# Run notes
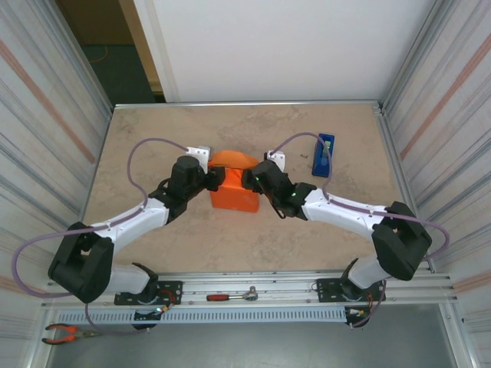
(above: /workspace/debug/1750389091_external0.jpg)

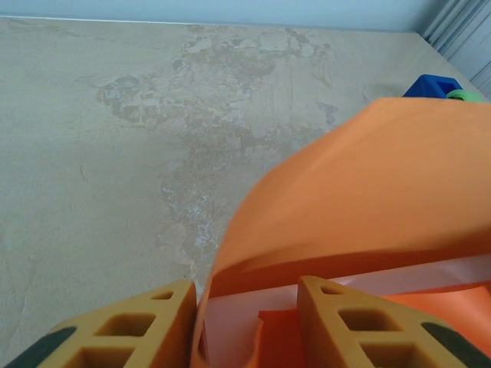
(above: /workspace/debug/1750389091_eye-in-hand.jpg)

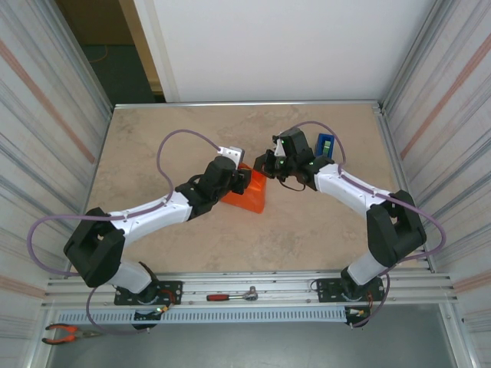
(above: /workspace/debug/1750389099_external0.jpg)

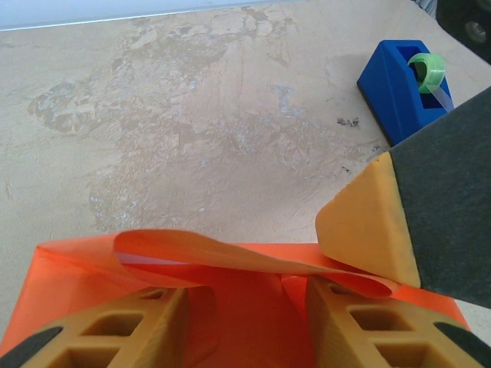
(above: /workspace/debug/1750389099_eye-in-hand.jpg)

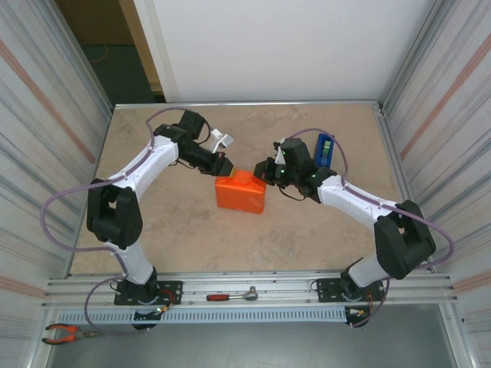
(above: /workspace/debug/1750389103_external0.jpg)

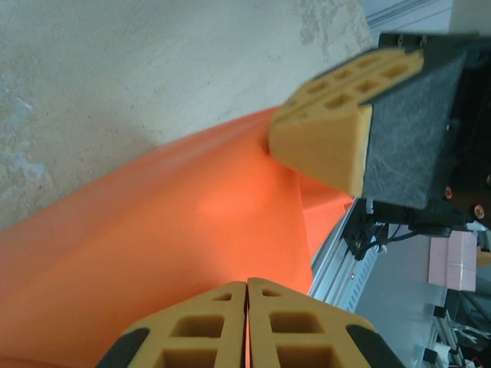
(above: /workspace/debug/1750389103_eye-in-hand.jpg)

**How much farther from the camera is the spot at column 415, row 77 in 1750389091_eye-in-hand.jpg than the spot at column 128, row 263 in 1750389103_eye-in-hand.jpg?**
45.3 centimeters

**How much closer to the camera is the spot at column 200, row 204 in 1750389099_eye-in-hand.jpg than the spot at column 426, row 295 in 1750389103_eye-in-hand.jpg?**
45.8 centimeters

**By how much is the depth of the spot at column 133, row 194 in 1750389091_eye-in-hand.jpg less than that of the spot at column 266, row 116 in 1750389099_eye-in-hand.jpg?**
8.9 centimeters

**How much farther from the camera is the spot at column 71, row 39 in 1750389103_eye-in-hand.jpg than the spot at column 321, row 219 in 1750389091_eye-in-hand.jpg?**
11.6 centimeters

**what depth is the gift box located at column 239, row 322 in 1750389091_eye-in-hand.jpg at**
8.9 centimeters

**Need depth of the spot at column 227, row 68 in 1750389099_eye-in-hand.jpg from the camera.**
39.2 centimeters

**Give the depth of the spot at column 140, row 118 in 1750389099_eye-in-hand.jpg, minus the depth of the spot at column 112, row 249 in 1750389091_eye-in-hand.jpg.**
9.3 centimeters

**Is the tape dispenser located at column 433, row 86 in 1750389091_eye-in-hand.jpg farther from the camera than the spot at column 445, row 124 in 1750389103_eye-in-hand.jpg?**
yes

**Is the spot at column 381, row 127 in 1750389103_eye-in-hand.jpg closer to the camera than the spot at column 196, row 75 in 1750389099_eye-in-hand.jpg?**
yes

